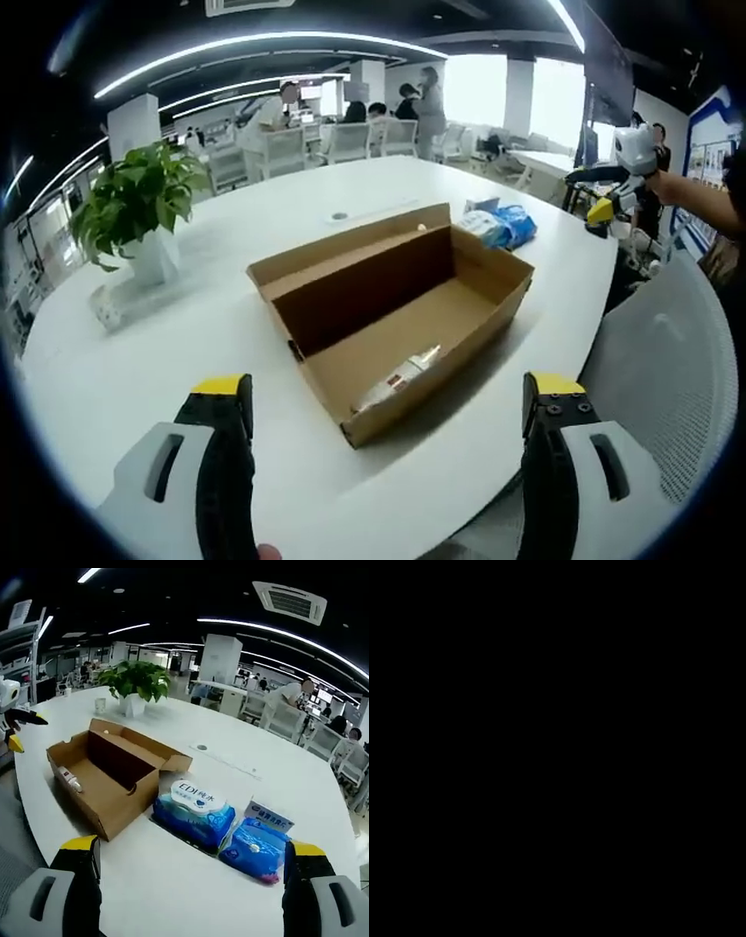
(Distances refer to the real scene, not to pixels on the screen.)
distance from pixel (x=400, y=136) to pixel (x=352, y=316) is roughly 292 centimetres
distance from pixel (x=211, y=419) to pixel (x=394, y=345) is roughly 26 centimetres
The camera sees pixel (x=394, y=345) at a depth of 30 centimetres.
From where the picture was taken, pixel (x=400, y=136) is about 270 centimetres away.
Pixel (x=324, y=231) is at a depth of 55 centimetres.
